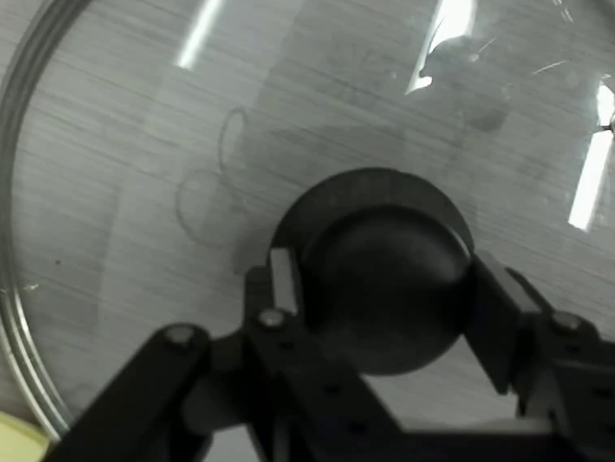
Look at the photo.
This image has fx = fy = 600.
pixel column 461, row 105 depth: 20.9 cm
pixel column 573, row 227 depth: 21.8 cm
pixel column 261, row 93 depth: 20.2 cm
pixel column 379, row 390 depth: 22.2 cm
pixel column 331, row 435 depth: 8.8 cm
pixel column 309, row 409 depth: 9.3 cm
